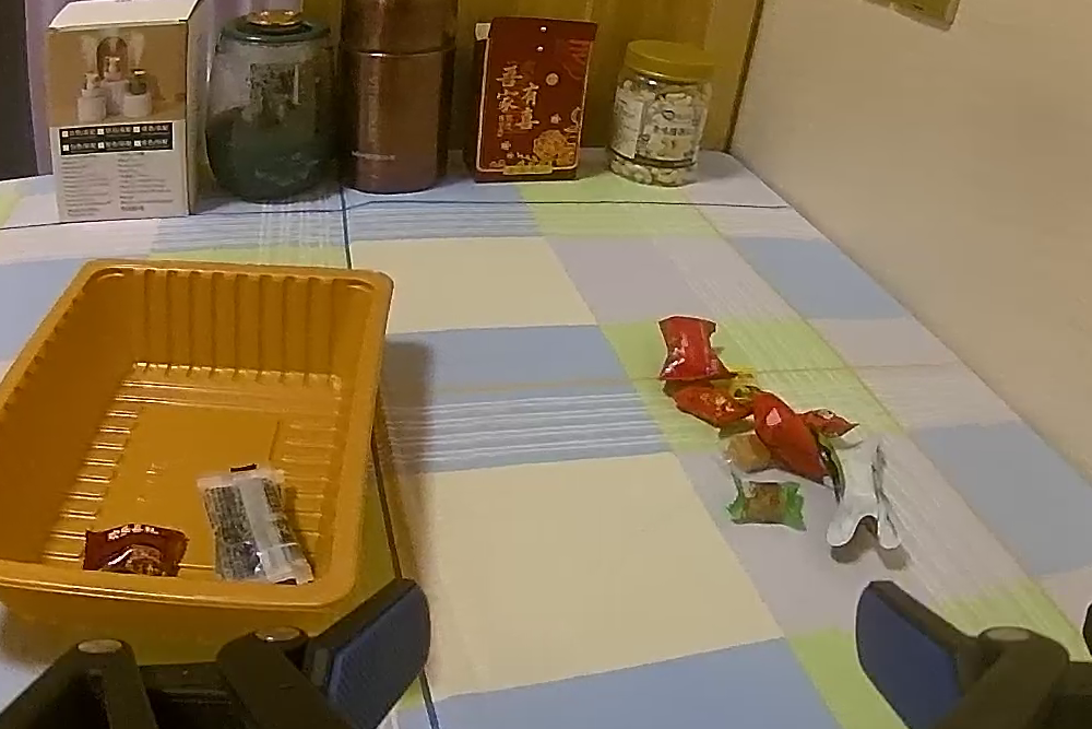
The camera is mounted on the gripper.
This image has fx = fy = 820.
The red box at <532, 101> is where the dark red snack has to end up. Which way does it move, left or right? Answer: Right.
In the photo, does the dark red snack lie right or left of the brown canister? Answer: Left.
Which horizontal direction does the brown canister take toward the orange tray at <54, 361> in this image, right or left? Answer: Left.
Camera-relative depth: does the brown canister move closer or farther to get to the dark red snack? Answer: Closer.
